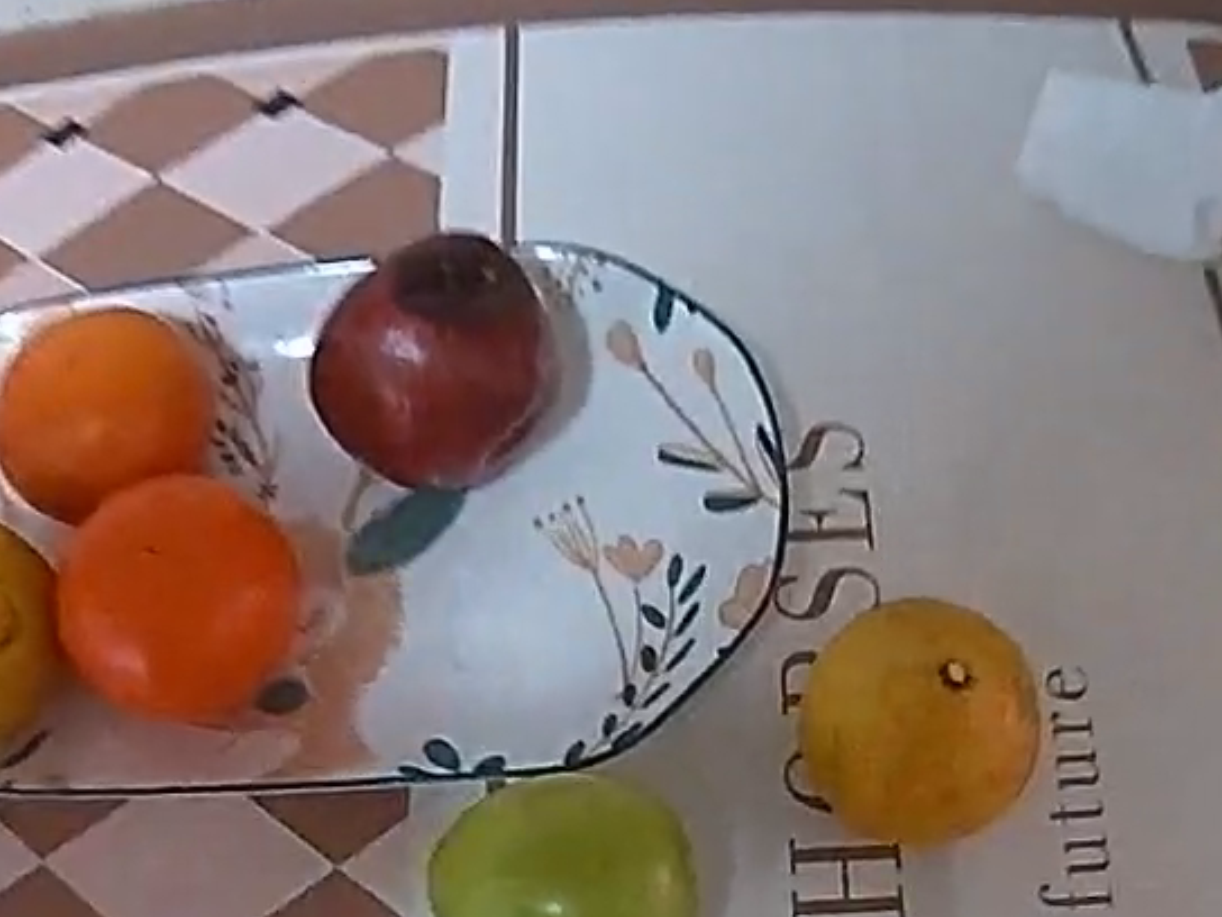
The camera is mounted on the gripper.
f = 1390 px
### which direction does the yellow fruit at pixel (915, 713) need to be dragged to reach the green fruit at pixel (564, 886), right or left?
left

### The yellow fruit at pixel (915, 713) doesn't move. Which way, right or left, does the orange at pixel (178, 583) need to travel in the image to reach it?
right

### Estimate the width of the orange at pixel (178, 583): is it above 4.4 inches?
no

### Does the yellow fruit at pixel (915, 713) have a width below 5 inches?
yes

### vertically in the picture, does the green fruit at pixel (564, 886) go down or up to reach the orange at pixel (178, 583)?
up

